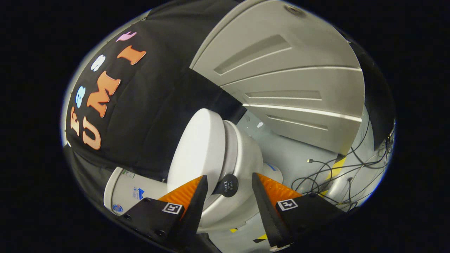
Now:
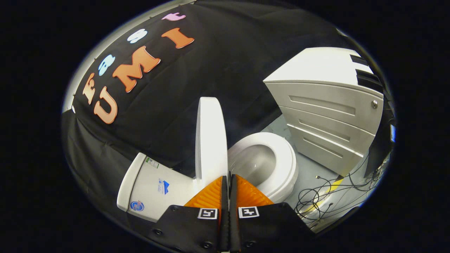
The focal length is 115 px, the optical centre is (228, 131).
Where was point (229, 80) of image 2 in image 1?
[187, 78]
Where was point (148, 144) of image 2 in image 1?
[135, 161]
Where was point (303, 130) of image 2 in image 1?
[263, 106]
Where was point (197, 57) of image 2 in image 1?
[150, 67]
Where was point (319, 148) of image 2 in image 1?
[291, 125]
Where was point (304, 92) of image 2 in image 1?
[219, 58]
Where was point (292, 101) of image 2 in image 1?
[222, 76]
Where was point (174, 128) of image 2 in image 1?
[153, 139]
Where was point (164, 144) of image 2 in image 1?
[151, 156]
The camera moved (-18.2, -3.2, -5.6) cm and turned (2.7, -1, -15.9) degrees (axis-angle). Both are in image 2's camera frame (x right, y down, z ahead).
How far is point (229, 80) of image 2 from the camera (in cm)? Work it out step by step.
Same point in image 1: (187, 78)
Lens distortion: too large to triangulate
Estimated depth: about 87.3 cm
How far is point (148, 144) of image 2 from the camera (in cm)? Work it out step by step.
Same point in image 1: (135, 161)
Lens distortion: too large to triangulate
Estimated depth: about 93.6 cm
